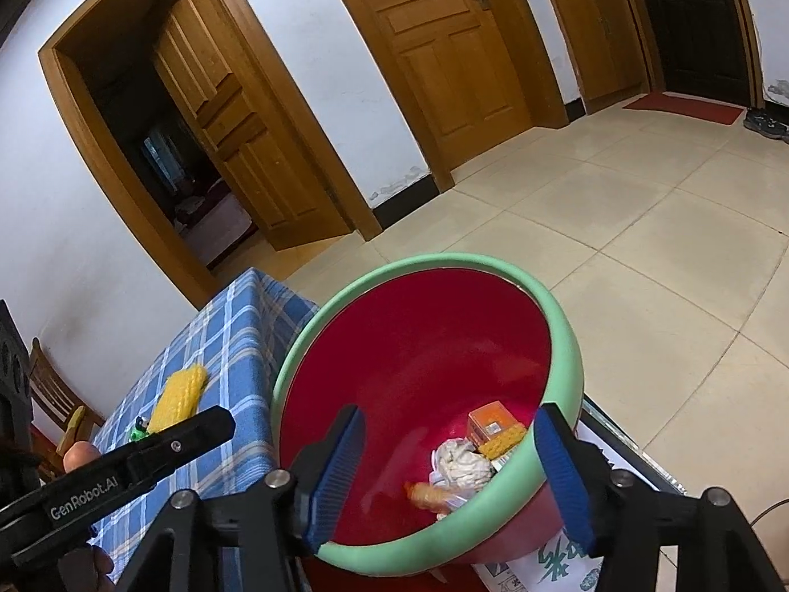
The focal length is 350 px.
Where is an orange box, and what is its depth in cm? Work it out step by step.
Location: (489, 420)
Endpoints: (467, 435), (507, 409)
Size in pixels = sqrt((507 - 467)^2 + (435 - 409)^2) = 48 px
Real size ≈ 5.6 cm
Depth = focal length * real size / size in pixels = 350 * 5.6 / 48 = 40.8 cm
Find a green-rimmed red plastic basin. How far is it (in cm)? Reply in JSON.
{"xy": [432, 338], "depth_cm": 34.7}
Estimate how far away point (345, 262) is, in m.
1.624
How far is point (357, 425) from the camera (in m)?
0.107
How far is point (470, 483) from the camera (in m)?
0.331
